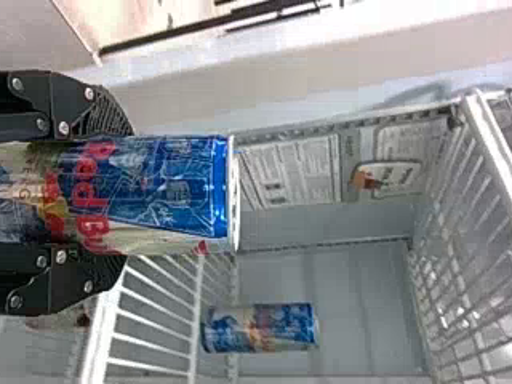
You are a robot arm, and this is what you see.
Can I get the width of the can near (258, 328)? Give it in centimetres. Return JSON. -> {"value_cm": 4.9}
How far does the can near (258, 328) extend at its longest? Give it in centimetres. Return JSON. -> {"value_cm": 13.0}
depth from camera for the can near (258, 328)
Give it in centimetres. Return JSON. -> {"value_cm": 38.5}
